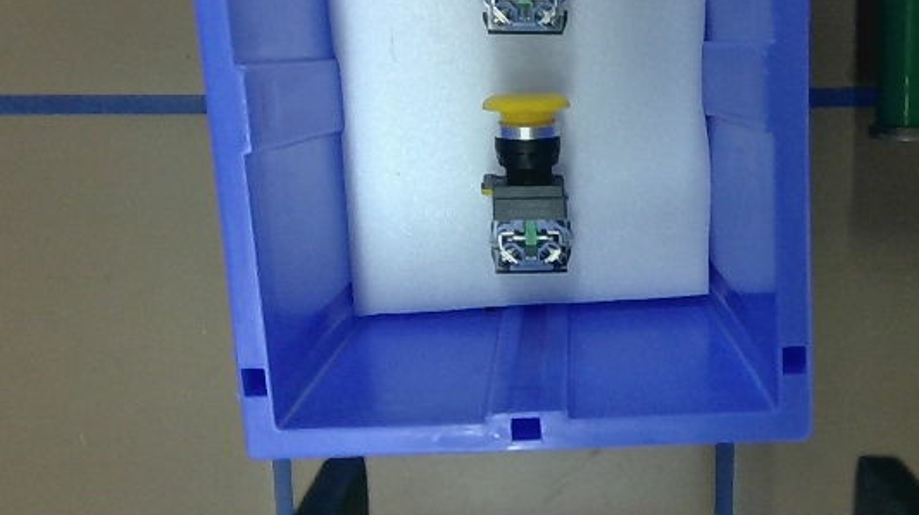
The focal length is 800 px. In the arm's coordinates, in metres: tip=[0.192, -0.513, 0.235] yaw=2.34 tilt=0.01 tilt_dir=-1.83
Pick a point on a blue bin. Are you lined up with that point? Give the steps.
Blue bin: at (692, 371)
Spot straight below the gripper: (588, 256)
Error right in the picture ≈ 0.038 m
Error up in the picture ≈ -0.033 m
Picture right, in the arm's axes = (cos(yaw), sin(yaw)) = (cos(2.34), sin(2.34)) = (-0.696, 0.718)
Picture up, in the arm's axes = (-sin(yaw), cos(yaw)) = (-0.718, -0.696)
Move = error right · picture right + error up · picture up = 0.038 · (-0.696, 0.718) + (-0.033) · (-0.718, -0.696) = (-0.003, 0.050) m
Goal = tip + move = (0.192, -0.513) + (-0.003, 0.050) = (0.189, -0.463) m
Length of the move = √((-0.003)² + 0.050²) = 0.050 m
Lined up (within 0.02 m)? 0.050 ≥ 0.02, so no
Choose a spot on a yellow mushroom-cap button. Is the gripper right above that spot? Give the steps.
Yellow mushroom-cap button: at (519, 109)
Spot straight below the gripper: (588, 256)
Error right in the picture ≈ -0.029 m
Error up in the picture ≈ 0.072 m
Picture right, in the arm's axes = (cos(yaw), sin(yaw)) = (cos(2.34), sin(2.34)) = (-0.696, 0.718)
Picture up, in the arm's axes = (-sin(yaw), cos(yaw)) = (-0.718, -0.696)
Move = error right · picture right + error up · picture up = -0.029 · (-0.696, 0.718) + 0.072 · (-0.718, -0.696) = (-0.032, -0.071) m
Goal = tip + move = (0.192, -0.513) + (-0.032, -0.071) = (0.160, -0.584) m
Length of the move = √((-0.032)² + (-0.071)²) = 0.078 m
Lined up (within 0.02 m)? 0.078 ≥ 0.02, so no
